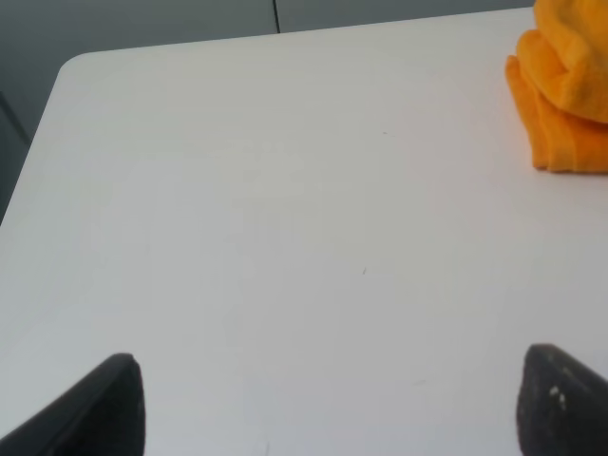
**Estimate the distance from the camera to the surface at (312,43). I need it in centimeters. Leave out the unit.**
66.0

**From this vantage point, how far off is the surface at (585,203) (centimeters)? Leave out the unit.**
47.9

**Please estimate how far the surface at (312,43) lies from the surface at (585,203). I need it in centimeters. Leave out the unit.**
34.4

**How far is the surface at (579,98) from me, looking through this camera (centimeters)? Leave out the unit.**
46.1

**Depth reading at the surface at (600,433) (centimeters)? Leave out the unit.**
8.6

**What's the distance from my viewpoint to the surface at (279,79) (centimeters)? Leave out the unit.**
62.4

